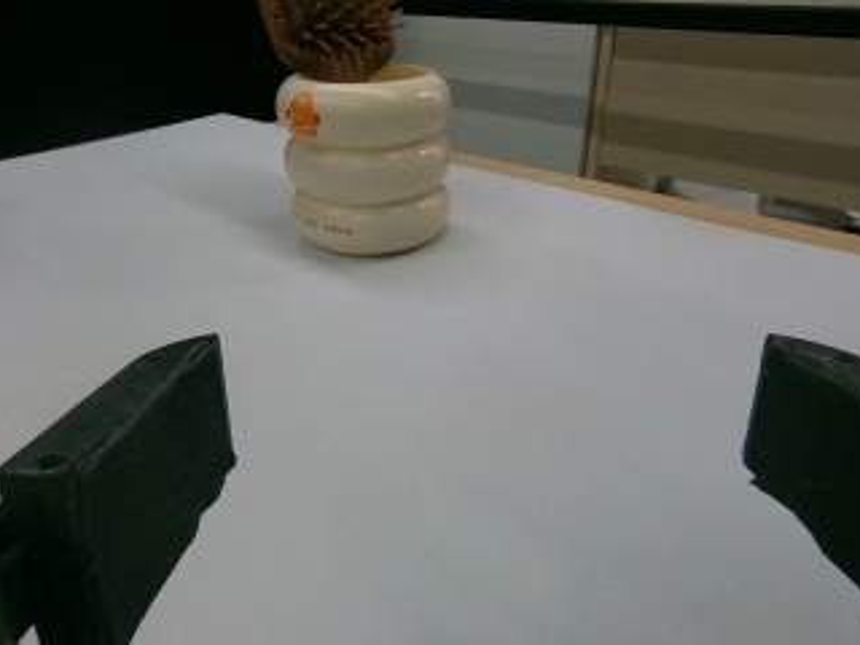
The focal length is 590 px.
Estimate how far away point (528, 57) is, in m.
1.481
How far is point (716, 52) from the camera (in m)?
1.243
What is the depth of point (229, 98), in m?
1.201
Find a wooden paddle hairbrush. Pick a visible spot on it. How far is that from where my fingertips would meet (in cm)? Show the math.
Where the fingertips would meet: pixel (479, 367), depth ≈ 11.2 cm
Wooden paddle hairbrush: pixel (329, 33), depth ≈ 33.6 cm
Ahead = object depth - fingertip depth = 33.6 - 11.2 = 22.4 cm
Right of the fingertips ≈ -6.9 cm
Down from the fingertips ≈ -17.6 cm
Distance = √(ahead² + right² + down²) = √(22.4² + (-6.9)² + (-17.6)²) = 29.3 cm
